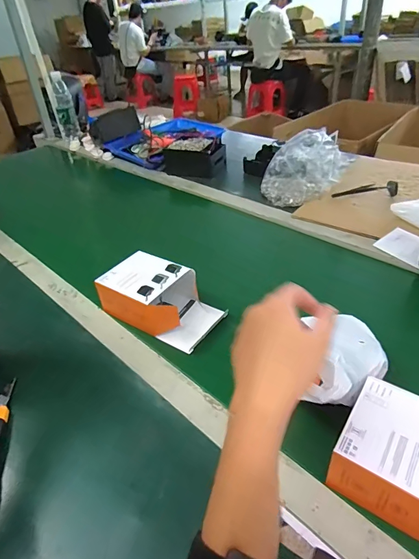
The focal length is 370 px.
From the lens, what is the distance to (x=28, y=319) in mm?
574

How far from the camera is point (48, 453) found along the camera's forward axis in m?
0.40

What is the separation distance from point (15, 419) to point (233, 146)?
862 millimetres

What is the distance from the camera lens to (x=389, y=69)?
5.538 feet

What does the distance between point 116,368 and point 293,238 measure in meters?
0.47

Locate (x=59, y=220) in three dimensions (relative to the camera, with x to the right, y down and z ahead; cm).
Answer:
(-67.5, -26.7, 165.6)

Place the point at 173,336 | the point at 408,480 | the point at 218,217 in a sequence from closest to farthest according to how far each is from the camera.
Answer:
the point at 408,480
the point at 173,336
the point at 218,217

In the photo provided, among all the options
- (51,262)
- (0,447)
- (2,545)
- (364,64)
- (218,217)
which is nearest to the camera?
(2,545)

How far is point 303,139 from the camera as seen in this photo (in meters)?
0.86

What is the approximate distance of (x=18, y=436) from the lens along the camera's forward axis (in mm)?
417

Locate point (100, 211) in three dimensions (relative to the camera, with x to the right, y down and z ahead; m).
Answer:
(-0.415, -0.257, 1.399)

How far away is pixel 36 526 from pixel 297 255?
2.066 feet

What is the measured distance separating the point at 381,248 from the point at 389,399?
366 mm

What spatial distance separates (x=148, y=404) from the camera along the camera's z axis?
440 mm

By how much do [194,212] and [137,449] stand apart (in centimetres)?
70.7

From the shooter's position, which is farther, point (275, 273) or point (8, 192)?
point (8, 192)

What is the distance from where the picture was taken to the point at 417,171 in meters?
0.87

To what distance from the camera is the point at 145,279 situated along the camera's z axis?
54.7 centimetres

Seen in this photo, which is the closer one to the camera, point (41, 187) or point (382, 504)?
point (382, 504)

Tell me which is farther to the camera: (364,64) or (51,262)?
(364,64)

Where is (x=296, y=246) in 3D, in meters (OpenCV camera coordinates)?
(0.186, -0.071, 0.785)

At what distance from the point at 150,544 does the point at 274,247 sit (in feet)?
2.04

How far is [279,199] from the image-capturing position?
823mm
